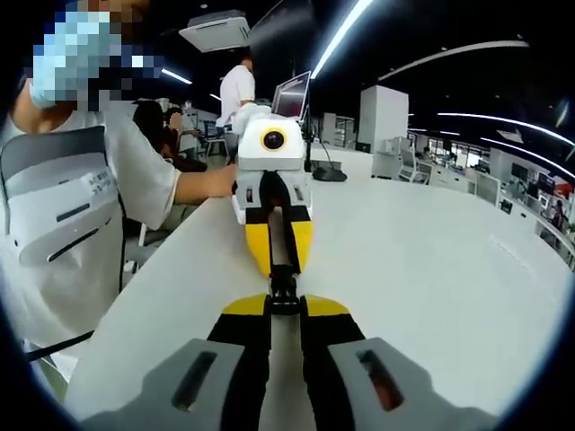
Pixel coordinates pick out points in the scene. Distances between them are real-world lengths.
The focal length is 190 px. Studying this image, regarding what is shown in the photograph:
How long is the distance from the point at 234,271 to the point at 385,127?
5303 mm

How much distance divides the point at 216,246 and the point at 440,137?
21.155ft

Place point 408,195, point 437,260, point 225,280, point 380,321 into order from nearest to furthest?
point 380,321, point 225,280, point 437,260, point 408,195

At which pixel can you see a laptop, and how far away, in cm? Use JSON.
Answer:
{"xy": [292, 94], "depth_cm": 77.6}

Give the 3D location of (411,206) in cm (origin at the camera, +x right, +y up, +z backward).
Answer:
(27.4, 2.0, -36.1)

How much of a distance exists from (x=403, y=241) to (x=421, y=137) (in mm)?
6505

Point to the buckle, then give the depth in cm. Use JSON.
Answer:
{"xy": [283, 289], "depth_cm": 13.7}

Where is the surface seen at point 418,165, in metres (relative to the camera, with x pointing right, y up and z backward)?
(2.414, 0.915, -2.843)

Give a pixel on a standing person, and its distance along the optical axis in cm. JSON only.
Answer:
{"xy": [235, 90], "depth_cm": 90.3}

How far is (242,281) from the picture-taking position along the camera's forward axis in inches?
6.05

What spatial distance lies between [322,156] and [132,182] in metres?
2.041

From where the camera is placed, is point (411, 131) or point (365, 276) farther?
point (411, 131)

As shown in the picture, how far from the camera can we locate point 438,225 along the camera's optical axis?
0.882 feet

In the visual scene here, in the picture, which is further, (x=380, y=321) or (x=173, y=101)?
(x=173, y=101)

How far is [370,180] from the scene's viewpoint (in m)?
0.590

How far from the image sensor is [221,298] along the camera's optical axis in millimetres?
133

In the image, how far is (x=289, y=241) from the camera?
6.91 inches

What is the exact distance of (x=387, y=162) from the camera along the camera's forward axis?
4093 millimetres

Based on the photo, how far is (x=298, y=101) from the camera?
0.732 metres

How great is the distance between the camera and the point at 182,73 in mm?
3262
